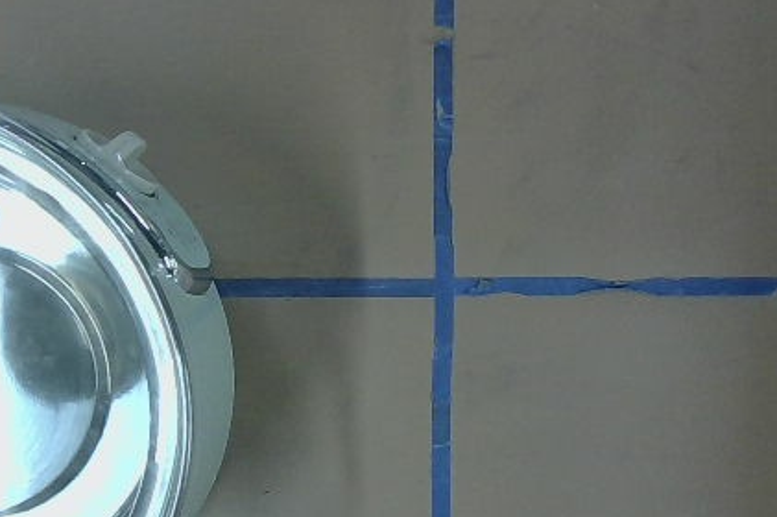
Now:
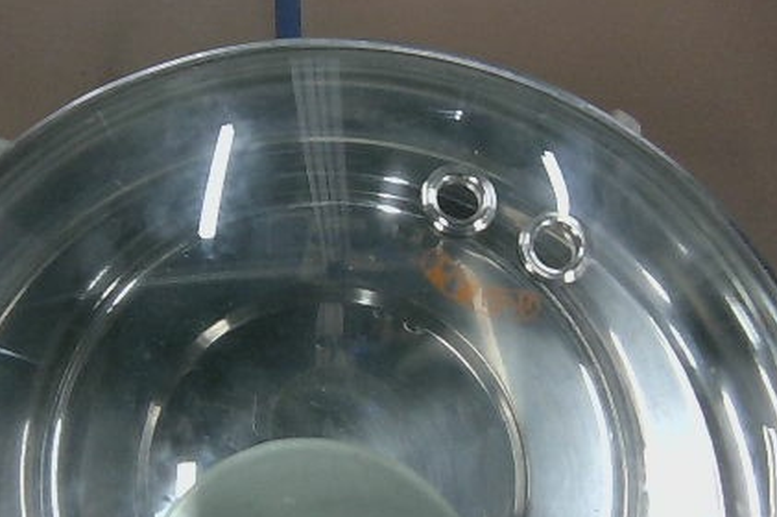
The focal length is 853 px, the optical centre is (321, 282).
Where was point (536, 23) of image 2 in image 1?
[158, 53]
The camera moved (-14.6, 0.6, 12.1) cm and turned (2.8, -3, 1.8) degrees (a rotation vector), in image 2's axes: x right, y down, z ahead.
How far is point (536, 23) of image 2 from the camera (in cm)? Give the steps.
Same point in image 1: (158, 53)
Lens distortion: small
Corrected for the turn = (158, 53) rotated by (-2.8, 3, -1.8) degrees = (199, 103)
Disparity in x = 199 - 536 = -337 px
Pixels from centre = 199 - 321 = -122 px
Depth = (focal length × move right - pixels from centre × move ahead) / disparity = (853 × (-14.6) - (-122) × 12.1) / (-337) = (-12453.8 - (-1476.2)) / (-337) = -10977.6 / (-337) = 32.6 cm
